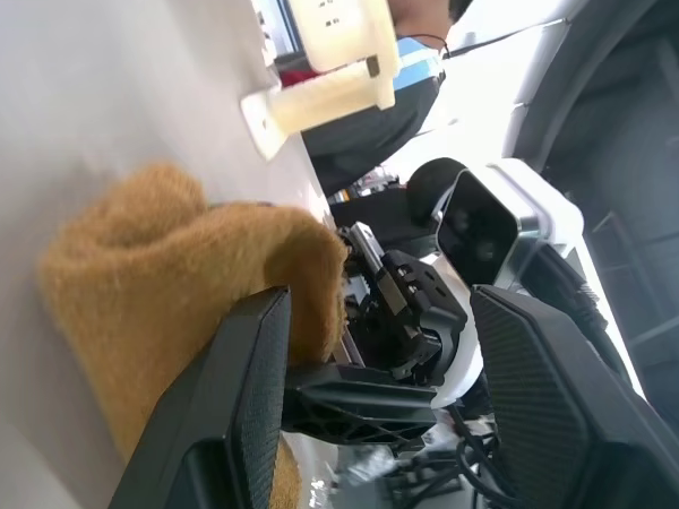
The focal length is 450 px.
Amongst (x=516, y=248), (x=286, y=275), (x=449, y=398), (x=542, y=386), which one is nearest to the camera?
(x=542, y=386)

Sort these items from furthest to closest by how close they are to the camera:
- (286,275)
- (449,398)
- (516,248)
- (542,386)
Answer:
(449,398) > (516,248) > (286,275) > (542,386)

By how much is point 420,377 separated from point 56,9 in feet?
0.560

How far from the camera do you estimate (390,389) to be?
137 millimetres

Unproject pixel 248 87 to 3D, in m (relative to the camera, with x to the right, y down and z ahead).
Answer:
(-0.072, -0.133, 0.355)

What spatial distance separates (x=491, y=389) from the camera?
9.3 cm

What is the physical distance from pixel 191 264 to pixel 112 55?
10.7 cm

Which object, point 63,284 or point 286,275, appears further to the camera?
point 286,275

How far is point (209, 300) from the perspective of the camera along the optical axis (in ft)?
0.282

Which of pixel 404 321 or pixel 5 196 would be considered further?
pixel 404 321

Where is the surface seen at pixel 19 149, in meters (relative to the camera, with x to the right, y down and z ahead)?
(-0.065, -0.021, 0.090)

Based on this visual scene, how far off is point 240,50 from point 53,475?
0.376 meters

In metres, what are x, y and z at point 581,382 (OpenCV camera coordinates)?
(0.035, 0.019, 0.064)

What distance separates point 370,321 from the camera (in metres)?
0.180

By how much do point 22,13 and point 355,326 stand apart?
145 mm

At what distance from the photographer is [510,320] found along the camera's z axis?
3.25 inches

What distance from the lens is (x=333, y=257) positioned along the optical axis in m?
0.113

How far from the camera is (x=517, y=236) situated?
150mm

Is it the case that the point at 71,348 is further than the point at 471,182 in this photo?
No

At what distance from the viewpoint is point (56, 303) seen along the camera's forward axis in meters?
0.075

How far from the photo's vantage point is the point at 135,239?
0.287 feet

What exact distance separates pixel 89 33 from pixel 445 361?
17.0 cm

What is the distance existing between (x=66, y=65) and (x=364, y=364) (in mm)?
145
